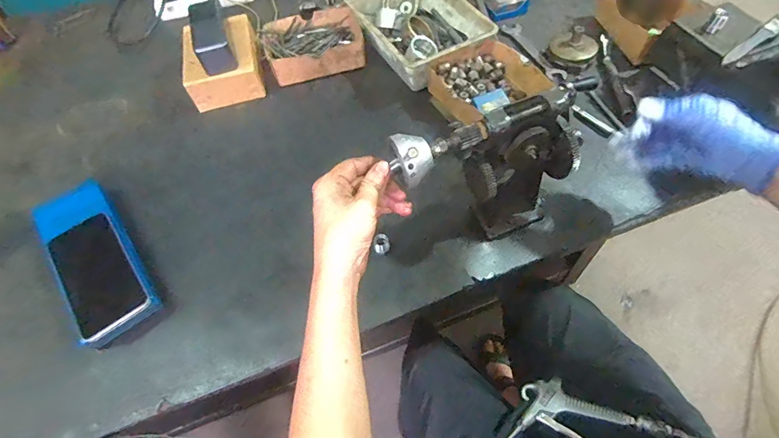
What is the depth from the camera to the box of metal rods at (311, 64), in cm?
72.5
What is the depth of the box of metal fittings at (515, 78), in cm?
63.0
